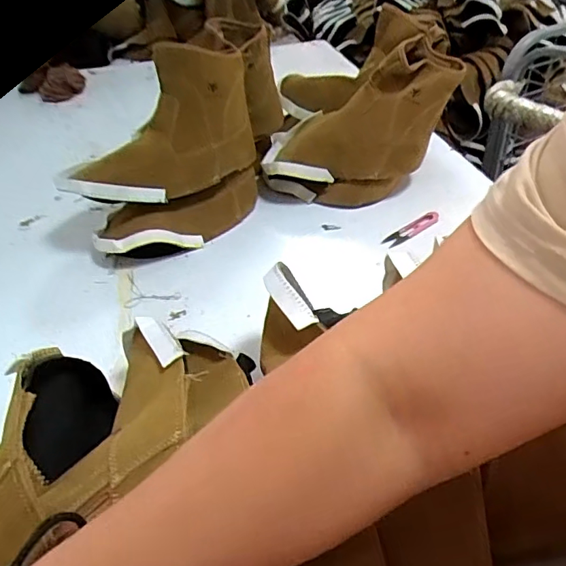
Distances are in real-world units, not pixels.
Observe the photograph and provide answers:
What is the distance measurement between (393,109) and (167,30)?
4.254 feet

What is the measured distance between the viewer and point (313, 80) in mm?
914

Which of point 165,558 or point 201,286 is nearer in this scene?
point 165,558

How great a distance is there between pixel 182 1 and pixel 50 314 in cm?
134.3

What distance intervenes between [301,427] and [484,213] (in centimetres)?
11.9

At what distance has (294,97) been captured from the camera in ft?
3.057

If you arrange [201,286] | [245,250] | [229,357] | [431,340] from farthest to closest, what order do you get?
[245,250]
[201,286]
[229,357]
[431,340]

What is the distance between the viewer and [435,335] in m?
0.205

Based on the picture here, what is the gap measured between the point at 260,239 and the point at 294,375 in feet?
1.714

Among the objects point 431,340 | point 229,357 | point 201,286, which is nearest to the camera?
point 431,340

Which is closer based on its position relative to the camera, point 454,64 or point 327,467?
point 327,467

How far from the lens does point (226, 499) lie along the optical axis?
0.227 m

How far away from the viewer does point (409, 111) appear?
0.736m

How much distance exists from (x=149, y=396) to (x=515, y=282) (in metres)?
0.273

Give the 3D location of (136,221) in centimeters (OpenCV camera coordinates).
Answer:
(-19.4, -8.2, 67.6)

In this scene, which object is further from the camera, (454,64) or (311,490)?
(454,64)

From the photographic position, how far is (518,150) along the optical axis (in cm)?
148.3

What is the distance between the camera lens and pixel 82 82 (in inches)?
52.54

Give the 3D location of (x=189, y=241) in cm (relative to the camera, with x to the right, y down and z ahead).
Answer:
(-12.9, -5.8, 70.4)

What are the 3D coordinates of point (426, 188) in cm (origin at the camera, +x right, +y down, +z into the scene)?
(22.7, -15.0, 81.0)

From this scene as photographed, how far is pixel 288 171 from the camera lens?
76.4cm

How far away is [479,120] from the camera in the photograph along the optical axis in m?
1.653

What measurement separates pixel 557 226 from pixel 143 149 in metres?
0.615
